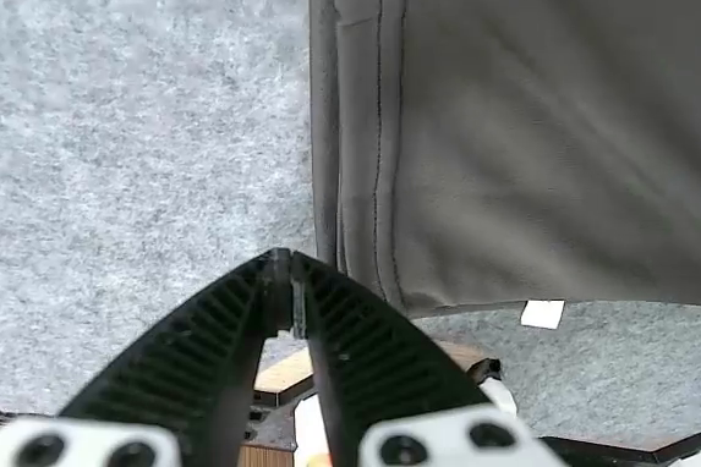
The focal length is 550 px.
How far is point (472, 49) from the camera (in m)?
0.16
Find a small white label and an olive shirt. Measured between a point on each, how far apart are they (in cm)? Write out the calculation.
Small white label: pixel (542, 313), depth ≈ 23.3 cm
Olive shirt: pixel (519, 100), depth ≈ 17.1 cm
Offset in the image plane ≈ 8.7 cm
Depth offset = 23.3 − 17.1 = 6.2 cm
Distance = √(offset in the image plane² + depth offset²) = √(8.7² + 6.2²) = 10.7 cm
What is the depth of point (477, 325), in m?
0.24
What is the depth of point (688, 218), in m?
0.20
